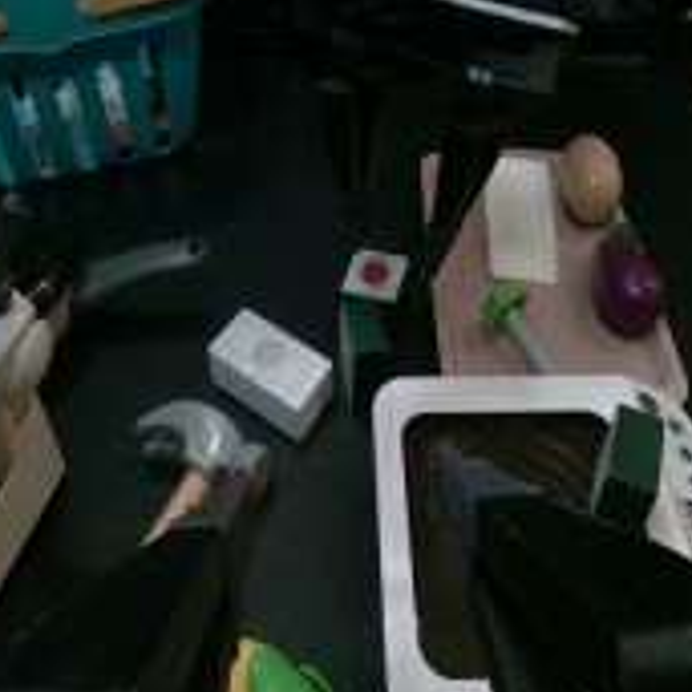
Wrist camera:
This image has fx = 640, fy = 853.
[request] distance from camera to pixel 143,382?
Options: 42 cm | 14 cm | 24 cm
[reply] 42 cm
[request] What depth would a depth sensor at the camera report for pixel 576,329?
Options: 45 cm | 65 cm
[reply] 45 cm
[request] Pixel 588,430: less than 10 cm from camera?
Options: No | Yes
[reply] No
